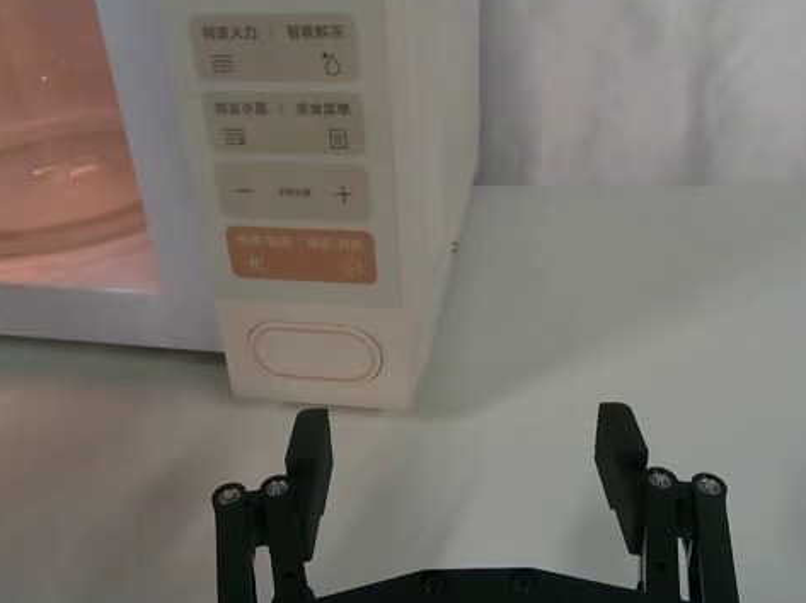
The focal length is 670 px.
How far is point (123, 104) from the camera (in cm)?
24.3
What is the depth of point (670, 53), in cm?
55.2
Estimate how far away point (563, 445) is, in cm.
28.3
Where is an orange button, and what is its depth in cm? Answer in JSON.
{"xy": [302, 256], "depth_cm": 25.7}
